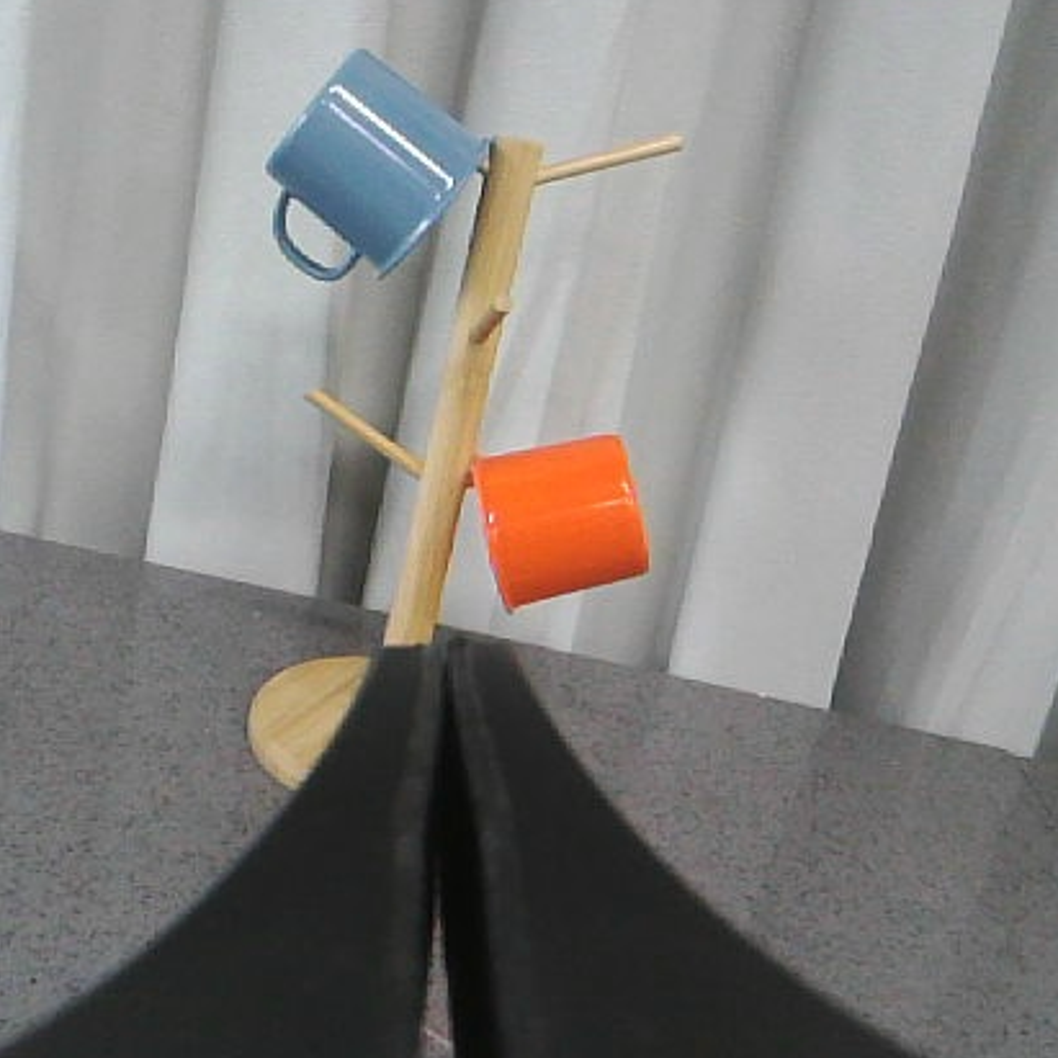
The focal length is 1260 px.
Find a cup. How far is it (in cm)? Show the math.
Location: (371, 158)
Endpoints: (293, 123), (425, 230)
Size in pixels = √((425 − 293)² + (230 − 123)²) = 170 px
Actual size ≈ 6.7 cm
Depth = focal length × actual size / size in pixels = 1260 × 6.7 / 170 = 49.7 cm
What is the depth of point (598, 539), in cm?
54.8
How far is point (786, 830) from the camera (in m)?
0.606
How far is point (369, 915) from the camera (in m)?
0.071
